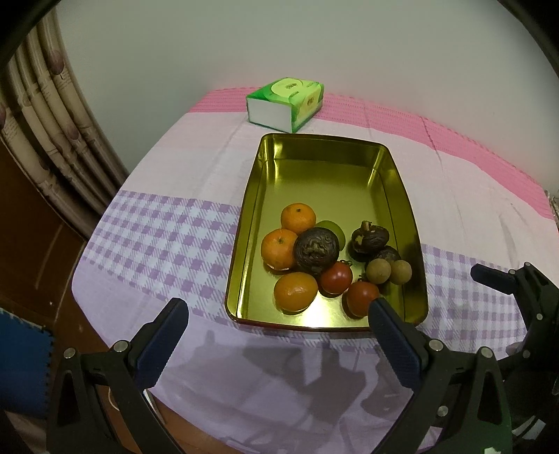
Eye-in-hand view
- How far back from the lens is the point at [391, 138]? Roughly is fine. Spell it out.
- Three hundred forty-three millimetres.
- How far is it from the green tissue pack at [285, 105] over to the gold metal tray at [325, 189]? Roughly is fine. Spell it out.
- One hundred sixty-one millimetres.
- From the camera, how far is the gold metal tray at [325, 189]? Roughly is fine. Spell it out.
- Two hundred seventy-five millimetres.
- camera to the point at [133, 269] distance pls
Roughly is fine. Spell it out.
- Two hundred thirty millimetres.
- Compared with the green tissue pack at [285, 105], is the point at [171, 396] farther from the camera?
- No.
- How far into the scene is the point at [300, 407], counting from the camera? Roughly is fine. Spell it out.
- One hundred fifty-five millimetres.
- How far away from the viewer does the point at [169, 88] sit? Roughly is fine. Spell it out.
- Four hundred ninety-four millimetres.
